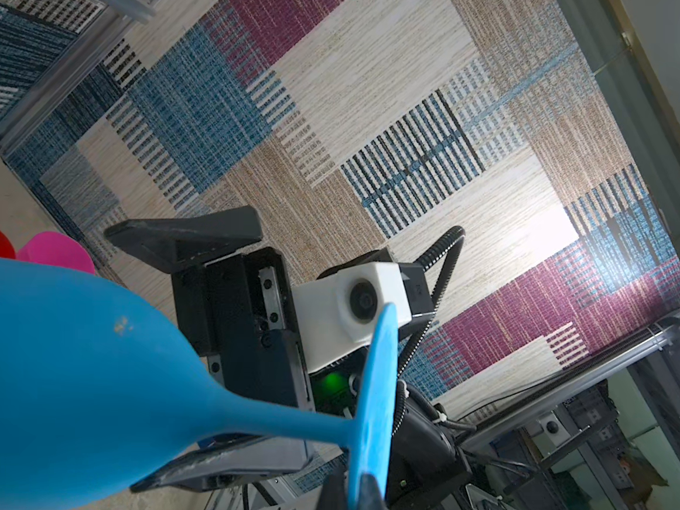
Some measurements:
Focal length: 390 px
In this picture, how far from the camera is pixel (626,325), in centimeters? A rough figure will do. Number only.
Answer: 76
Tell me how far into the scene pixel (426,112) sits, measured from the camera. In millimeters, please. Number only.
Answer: 703
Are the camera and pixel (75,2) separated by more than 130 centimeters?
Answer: nope
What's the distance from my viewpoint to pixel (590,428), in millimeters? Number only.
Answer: 673
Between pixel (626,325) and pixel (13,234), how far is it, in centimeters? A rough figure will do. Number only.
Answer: 113
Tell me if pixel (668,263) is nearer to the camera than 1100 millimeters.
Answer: yep
